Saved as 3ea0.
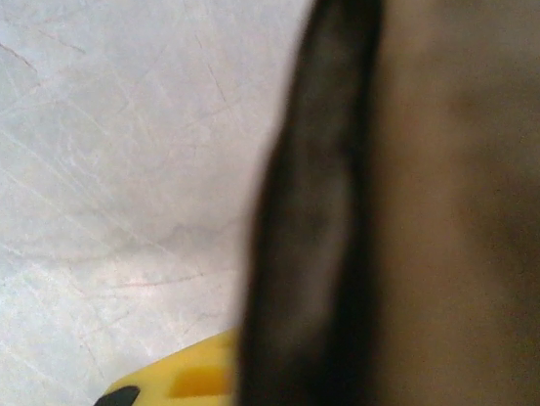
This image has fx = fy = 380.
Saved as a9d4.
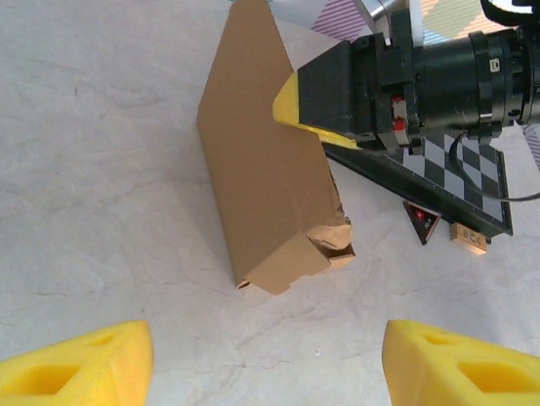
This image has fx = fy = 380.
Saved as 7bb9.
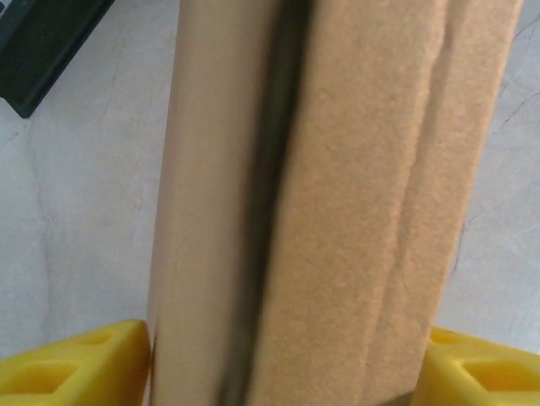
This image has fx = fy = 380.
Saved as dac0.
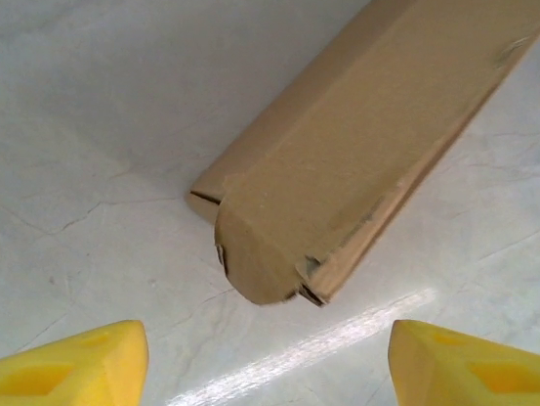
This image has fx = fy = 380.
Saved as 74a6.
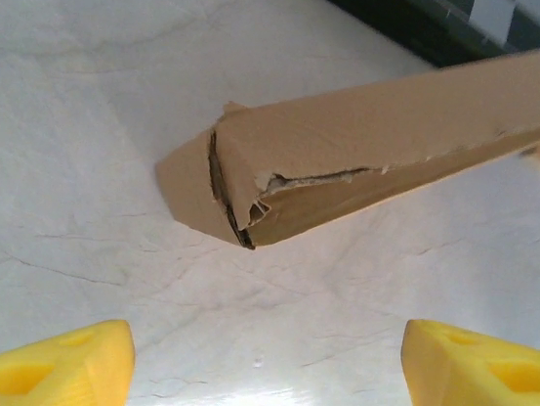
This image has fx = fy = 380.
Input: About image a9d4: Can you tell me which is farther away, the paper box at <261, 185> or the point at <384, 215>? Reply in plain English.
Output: The point at <384, 215> is deeper.
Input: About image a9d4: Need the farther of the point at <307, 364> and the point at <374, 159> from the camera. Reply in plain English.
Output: The point at <374, 159> is the more distant one.
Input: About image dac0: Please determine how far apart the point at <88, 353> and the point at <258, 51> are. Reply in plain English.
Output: Roughly 9 in in a straight line.
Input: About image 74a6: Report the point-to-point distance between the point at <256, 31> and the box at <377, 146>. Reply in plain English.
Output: 7 in
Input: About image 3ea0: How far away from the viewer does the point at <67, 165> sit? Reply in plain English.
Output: Roughly 5 in from the viewpoint.
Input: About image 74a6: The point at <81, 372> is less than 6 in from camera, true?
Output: yep
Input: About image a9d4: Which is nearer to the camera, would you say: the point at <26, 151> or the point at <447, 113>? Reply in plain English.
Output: The closer one is the point at <447, 113>.
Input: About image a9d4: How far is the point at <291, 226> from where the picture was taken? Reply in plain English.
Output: 11 in, roughly.
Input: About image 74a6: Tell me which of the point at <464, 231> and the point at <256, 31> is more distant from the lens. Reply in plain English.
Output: The point at <464, 231> sits farther back.
